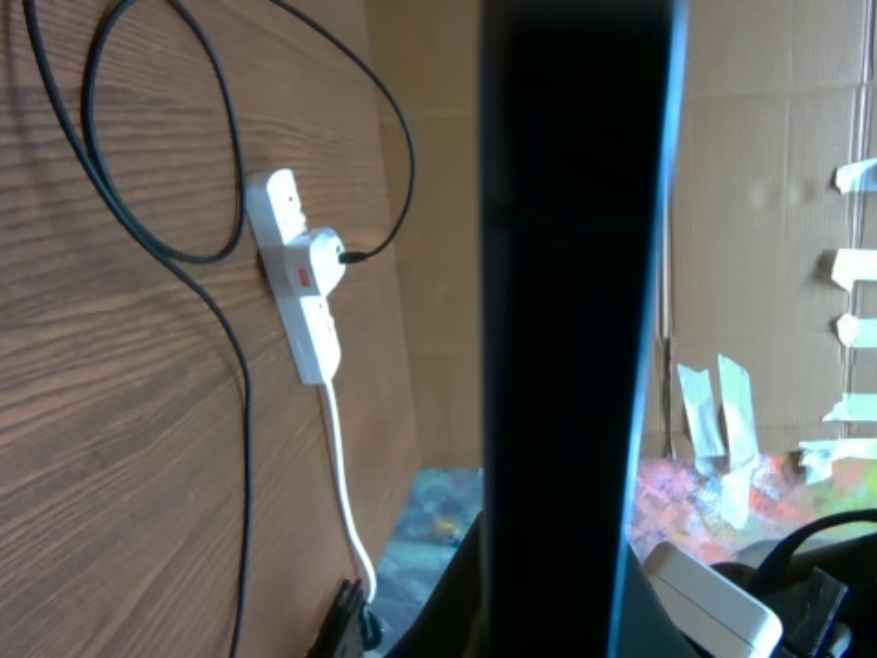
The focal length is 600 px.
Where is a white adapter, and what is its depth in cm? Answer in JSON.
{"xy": [298, 249], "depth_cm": 50.4}
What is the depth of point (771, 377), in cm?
102.5
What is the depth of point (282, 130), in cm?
57.5
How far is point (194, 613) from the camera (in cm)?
39.2
